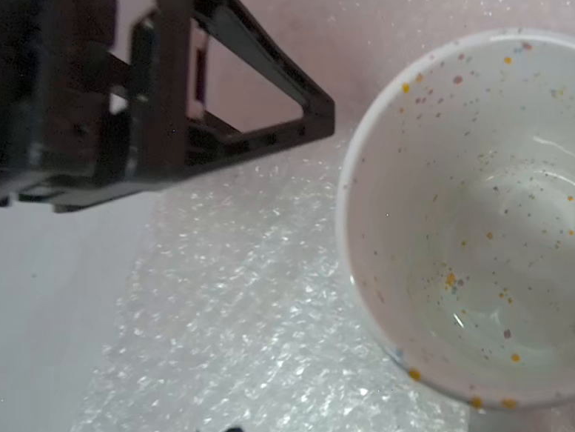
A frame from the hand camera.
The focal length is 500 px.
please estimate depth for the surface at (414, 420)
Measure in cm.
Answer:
19.7 centimeters
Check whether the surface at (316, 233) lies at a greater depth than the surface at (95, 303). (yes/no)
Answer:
no
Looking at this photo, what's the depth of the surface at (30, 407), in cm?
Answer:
29.1 centimeters
